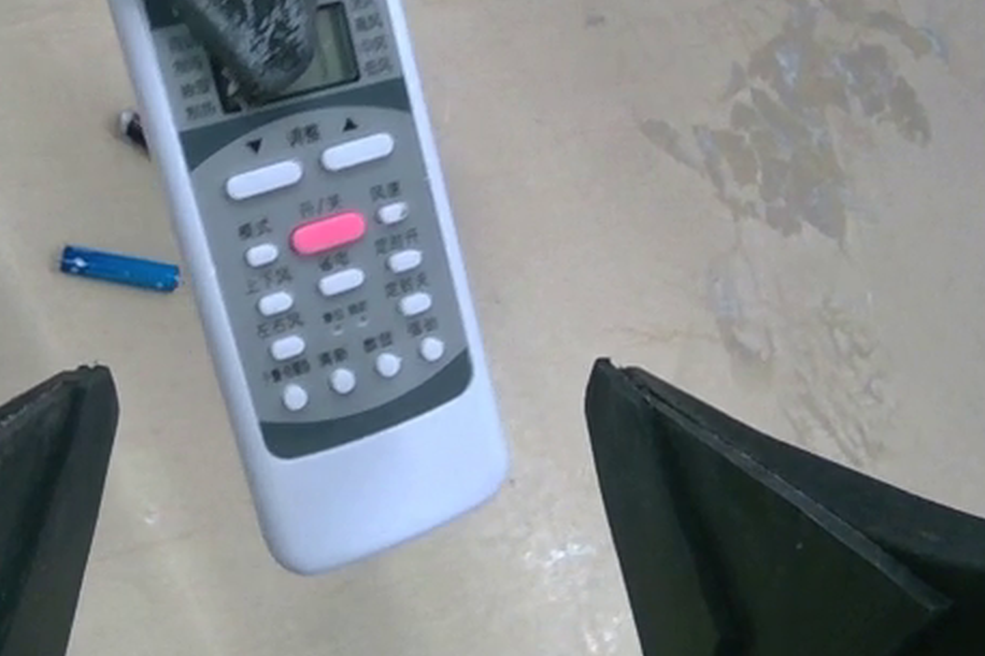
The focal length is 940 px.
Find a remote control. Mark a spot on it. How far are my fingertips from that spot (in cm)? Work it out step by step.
Where the fingertips would meet: at (352, 357), depth ≈ 14.8 cm
Remote control: at (317, 241), depth ≈ 17.7 cm
Ahead = object depth − fingertip depth = 17.7 − 14.8 = 2.9 cm
Right of the fingertips ≈ -0.7 cm
Down from the fingertips ≈ -1.7 cm
Distance = √(ahead² + right² + down²) = √(2.9² + (-0.7)² + (-1.7)²) = 3.4 cm
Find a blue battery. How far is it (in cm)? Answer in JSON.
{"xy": [140, 274], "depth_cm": 34.4}
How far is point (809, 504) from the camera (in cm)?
8.1
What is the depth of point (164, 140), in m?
0.169
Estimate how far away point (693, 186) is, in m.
0.433
